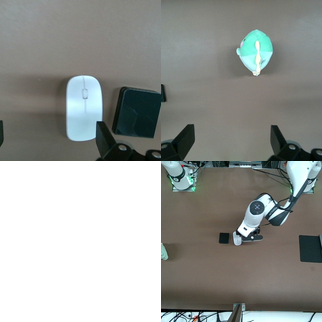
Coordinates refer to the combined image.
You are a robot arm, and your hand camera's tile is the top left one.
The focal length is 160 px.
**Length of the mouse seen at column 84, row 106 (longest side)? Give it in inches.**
4.5 in.

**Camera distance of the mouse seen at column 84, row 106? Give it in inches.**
9.9 in.

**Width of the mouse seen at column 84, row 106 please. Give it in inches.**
2.4 in.

